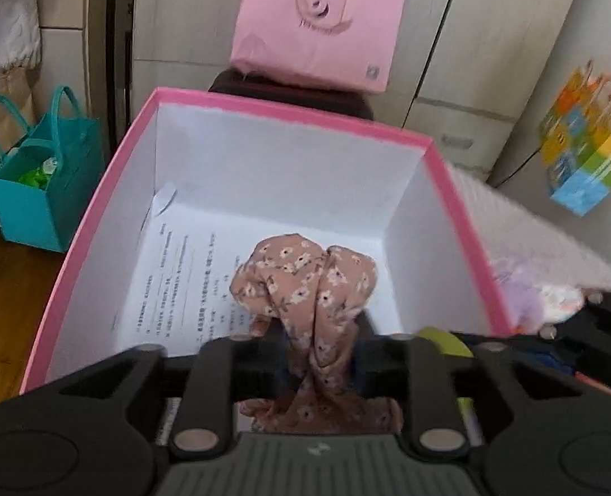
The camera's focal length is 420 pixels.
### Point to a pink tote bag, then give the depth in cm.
(x=318, y=27), 73 centimeters

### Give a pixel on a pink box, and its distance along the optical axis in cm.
(x=87, y=234), 17 centimeters

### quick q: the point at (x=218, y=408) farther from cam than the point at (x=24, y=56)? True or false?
False

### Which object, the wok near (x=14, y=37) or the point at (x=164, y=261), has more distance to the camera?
No wok in this image

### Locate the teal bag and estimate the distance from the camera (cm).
(x=37, y=189), 70 centimeters

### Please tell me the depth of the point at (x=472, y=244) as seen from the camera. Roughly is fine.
Approximately 23 centimeters

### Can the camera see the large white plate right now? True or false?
False

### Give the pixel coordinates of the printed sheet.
(x=183, y=279)

